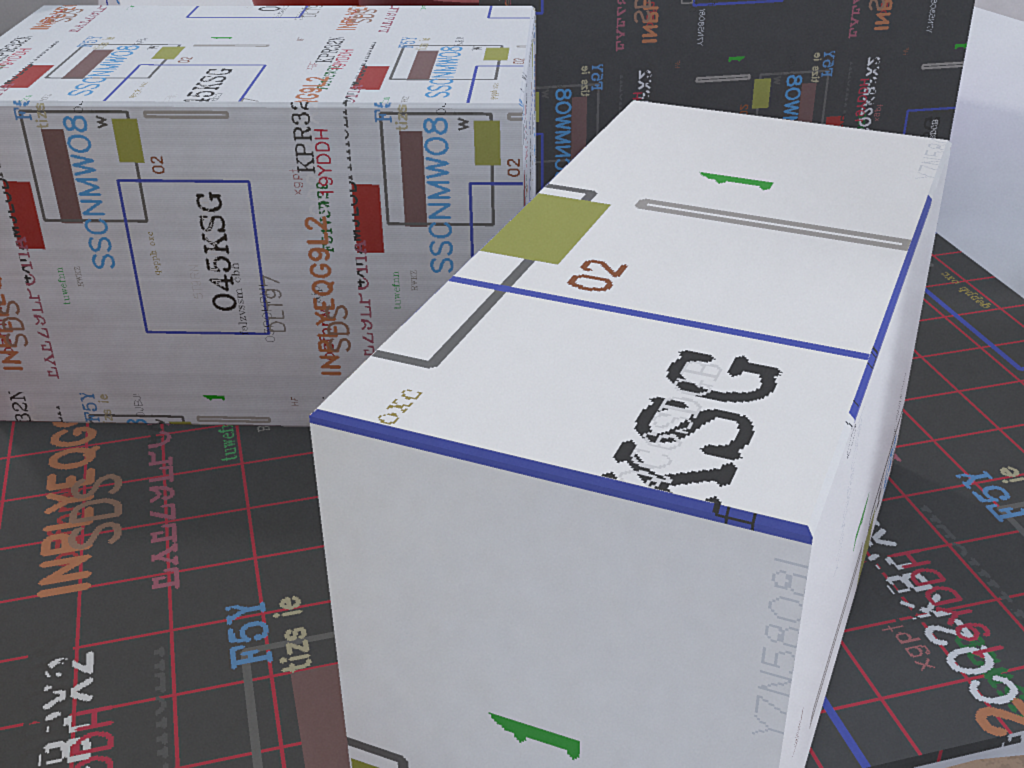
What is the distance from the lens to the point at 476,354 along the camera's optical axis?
16.2 centimetres

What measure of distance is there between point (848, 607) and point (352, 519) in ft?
0.334

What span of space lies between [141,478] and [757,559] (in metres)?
0.165

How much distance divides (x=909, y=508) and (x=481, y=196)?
0.106m

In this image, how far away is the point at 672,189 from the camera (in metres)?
0.207

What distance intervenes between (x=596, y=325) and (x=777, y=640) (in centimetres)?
5.0

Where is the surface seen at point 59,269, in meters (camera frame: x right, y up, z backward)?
(-0.095, 0.024, -0.259)

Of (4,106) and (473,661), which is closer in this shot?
(473,661)

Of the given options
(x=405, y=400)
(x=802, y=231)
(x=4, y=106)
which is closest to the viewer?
(x=405, y=400)

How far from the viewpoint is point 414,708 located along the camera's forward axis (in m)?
0.171

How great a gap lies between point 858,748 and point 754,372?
0.076 meters

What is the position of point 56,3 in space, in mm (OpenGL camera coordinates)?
(-114, 96, -311)

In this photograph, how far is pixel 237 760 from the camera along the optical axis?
0.645 ft

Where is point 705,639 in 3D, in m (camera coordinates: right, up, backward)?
(0.022, -0.030, -0.143)

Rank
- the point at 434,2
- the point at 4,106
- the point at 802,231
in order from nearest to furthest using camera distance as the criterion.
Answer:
the point at 802,231 → the point at 4,106 → the point at 434,2

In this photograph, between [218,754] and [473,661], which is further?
[218,754]

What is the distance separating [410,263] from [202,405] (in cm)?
6.0

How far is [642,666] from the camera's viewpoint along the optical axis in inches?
5.89

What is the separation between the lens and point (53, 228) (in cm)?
25.4

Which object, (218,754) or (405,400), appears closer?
(405,400)

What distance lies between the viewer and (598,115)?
333 millimetres

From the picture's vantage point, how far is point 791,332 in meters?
0.166

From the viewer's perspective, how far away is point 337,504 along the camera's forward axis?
0.157 meters
